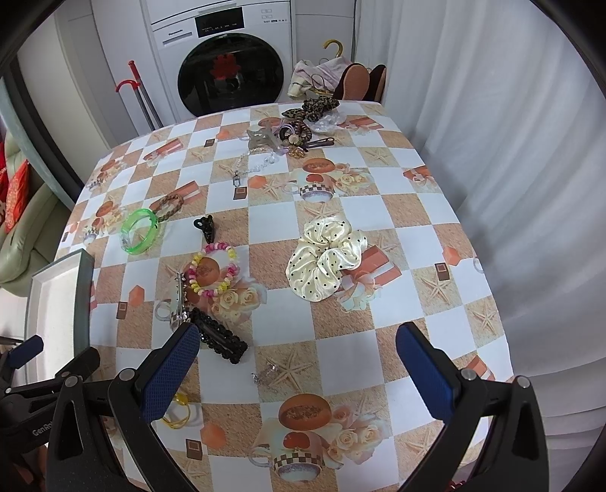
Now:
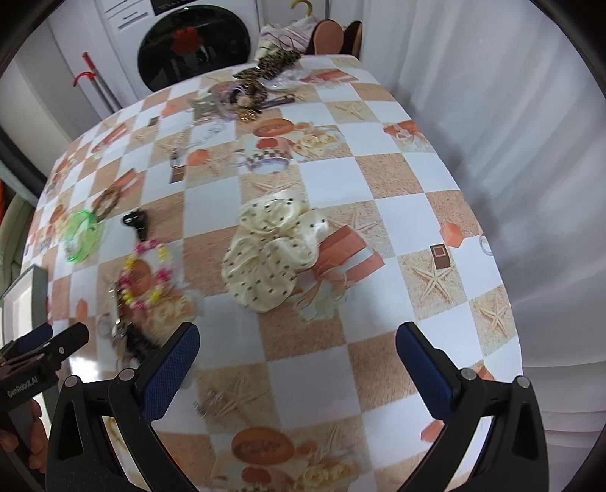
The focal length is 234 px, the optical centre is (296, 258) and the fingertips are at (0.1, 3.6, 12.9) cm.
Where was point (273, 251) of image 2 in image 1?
[331, 256]
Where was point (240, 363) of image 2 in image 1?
[294, 341]
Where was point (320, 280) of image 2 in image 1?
[356, 282]
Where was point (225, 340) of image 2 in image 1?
[284, 322]
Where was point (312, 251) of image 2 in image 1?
[357, 258]
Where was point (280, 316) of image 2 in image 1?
[327, 306]
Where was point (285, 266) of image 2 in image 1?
[339, 266]
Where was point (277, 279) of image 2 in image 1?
[331, 277]
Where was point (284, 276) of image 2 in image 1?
[335, 275]
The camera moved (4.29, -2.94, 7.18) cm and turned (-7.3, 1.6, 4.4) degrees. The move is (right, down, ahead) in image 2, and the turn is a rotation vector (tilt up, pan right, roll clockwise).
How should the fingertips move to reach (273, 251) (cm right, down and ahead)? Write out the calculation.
Same point in image 1: (331, 256)
Lens distortion: small
Without the rotation = (331, 256) rotated by (7.3, -1.6, -4.4) degrees = (323, 224)
Shift in x = 323 − 273 = 50 px
Pixels from centre = 323 − 296 = 27 px
Depth = (focal length × move right − pixels from centre × move ahead) / shift = (234 × 4.29 − 27 × 7.18) / 50 = (1003.86 − 193.86) / 50 = 810 / 50 = 16.2 cm
Right of the camera = (x − centre x) × depth / focal length = (273 − 296) × 16.2 / 234 = -1.6 cm
Down from the camera = (y − centre y) × depth / focal length = (251 − 258) × 16.2 / 234 = -0.5 cm
Offset = (right, down, depth) − fingertips = (-1.6, -0.5, 16.2) − (0.1, 3.6, 12.9) = (-1.7, -4.1, 3.3) cm
Would closing now pinch that exact spot? no
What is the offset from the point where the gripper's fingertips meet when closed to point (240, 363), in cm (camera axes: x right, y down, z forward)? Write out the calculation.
Same point in image 1: (294, 341)
Lens distortion: too large to triangulate
Depth ≈ 17.5 cm
Right of the camera ≈ -4.7 cm
Down from the camera ≈ 8.7 cm
Offset = (right, down, depth) − fingertips = (-4.7, 8.7, 17.5) − (0.1, 3.6, 12.9) = (-4.8, 5.1, 4.6) cm
Would closing now pinch that exact spot? no
